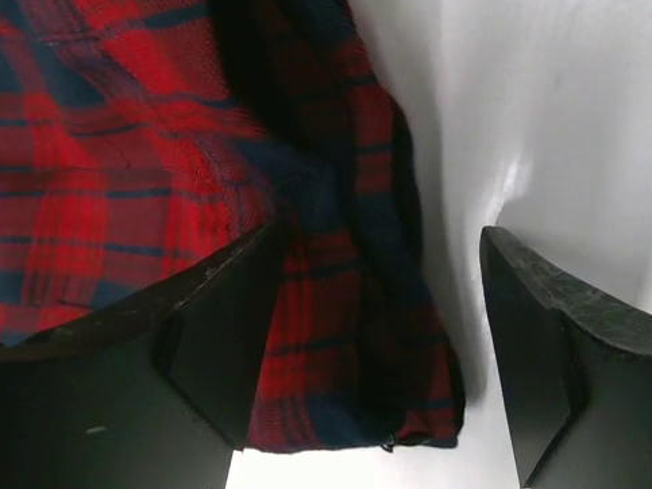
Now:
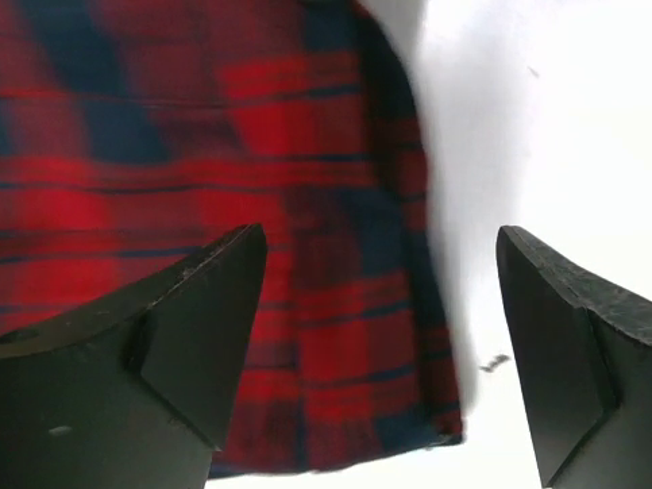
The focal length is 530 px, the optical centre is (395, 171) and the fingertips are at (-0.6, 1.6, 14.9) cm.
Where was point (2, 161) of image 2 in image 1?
[0, 97]
